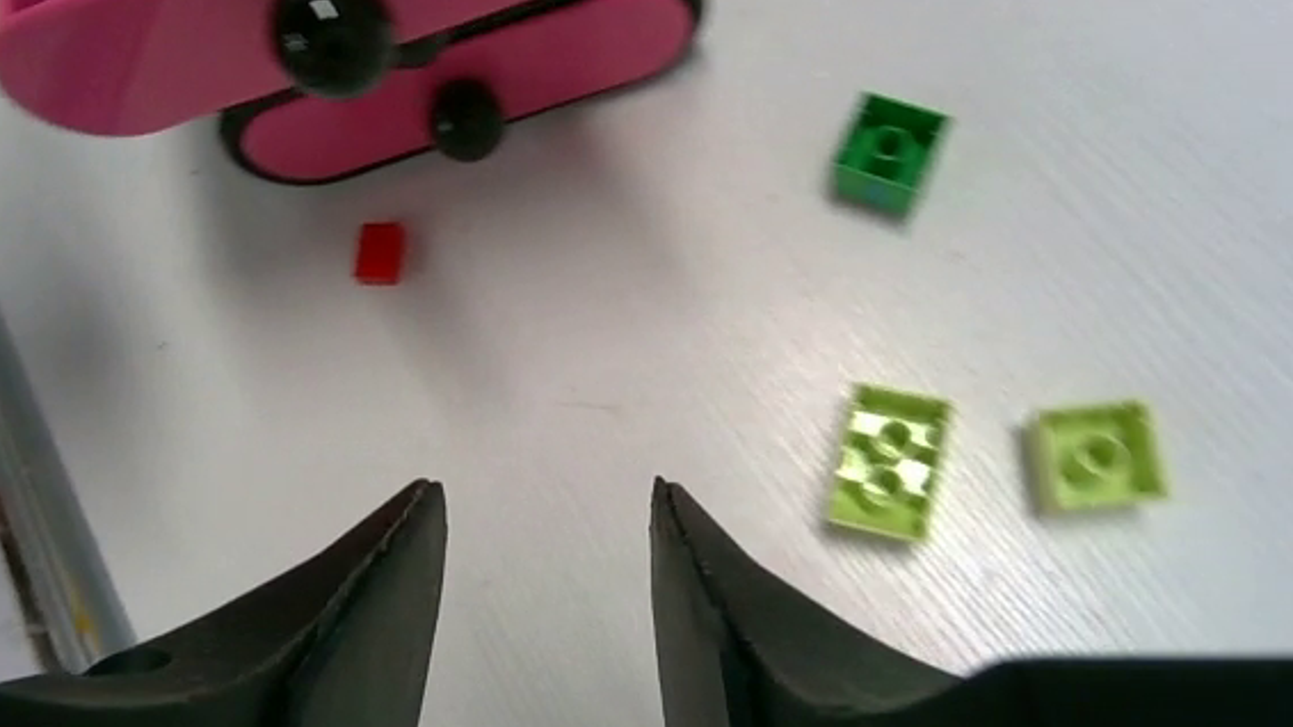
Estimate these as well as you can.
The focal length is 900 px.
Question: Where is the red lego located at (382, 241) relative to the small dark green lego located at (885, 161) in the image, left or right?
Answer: Left.

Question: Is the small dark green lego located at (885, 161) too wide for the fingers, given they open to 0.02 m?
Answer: Yep.

